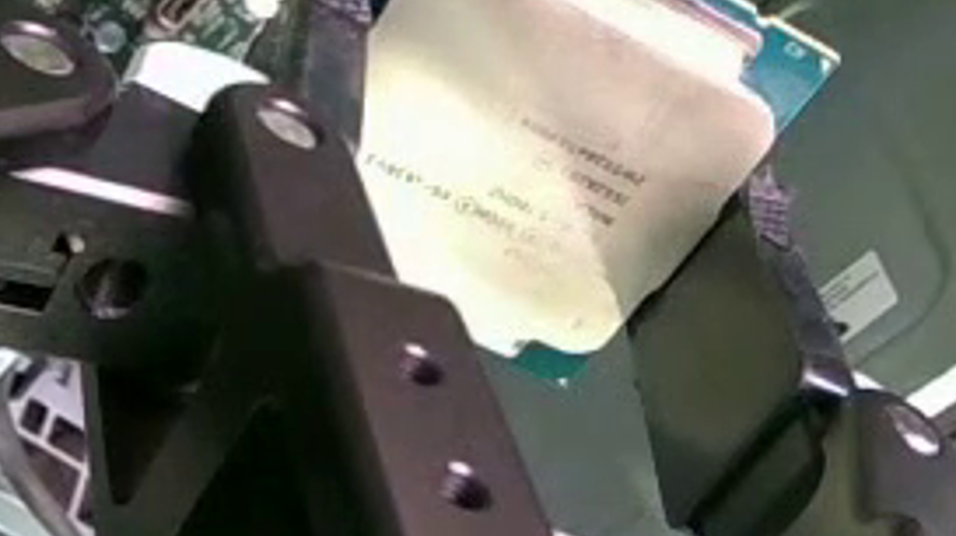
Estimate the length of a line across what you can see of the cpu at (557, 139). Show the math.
Real span ≈ 4.3 cm
Opposite edges: (368, 30), (707, 226)
Span in the image = √((707 - 368)² + (226 - 30)²) = 392 px
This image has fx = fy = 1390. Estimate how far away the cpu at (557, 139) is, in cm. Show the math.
Distance = focal length · real span / span in the image = 1390 · 4.3 / 392 = 15.2 cm
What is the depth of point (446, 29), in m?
0.14
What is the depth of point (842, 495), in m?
0.11
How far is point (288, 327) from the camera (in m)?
0.09
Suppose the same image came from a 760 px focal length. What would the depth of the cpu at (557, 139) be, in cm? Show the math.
Distance = focal length · real span / span in the image = 760 · 4.3 / 392 = 8.3 cm
